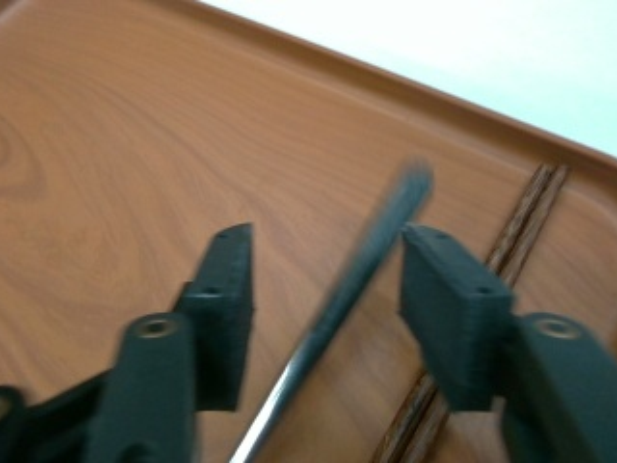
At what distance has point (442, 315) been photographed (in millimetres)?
81

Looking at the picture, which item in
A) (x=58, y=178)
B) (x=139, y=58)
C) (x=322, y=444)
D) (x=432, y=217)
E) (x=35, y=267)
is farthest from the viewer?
(x=139, y=58)

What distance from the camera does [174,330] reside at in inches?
2.65

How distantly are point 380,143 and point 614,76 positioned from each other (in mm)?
93

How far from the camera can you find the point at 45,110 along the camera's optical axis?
213mm

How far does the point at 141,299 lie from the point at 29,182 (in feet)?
0.31

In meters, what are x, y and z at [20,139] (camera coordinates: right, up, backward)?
(-0.148, 0.047, -0.207)

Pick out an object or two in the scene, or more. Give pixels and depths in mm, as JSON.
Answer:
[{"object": "spoon handle", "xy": [348, 290], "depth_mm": 142}]

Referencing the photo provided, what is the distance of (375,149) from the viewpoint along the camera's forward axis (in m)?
0.17

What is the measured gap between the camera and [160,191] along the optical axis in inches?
6.90

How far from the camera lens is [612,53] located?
17.0 centimetres

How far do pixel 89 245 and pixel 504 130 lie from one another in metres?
0.17

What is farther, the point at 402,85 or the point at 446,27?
the point at 446,27

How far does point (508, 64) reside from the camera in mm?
177

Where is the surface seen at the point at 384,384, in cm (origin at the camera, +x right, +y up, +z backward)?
(2.3, -4.7, -12.8)

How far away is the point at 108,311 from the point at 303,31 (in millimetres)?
158

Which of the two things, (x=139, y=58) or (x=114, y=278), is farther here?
(x=139, y=58)

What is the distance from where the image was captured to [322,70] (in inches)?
7.29
